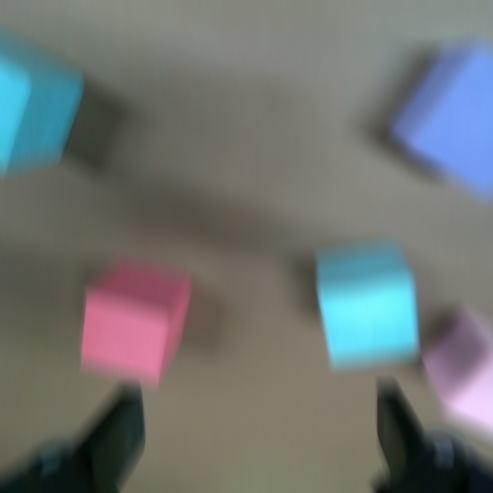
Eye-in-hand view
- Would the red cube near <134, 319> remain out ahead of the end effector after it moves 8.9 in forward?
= Nope.
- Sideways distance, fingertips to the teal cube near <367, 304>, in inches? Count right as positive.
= 2.5
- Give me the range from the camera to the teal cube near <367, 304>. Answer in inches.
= 10.3
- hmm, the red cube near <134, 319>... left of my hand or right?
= left
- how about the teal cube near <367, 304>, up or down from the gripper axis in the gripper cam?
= up
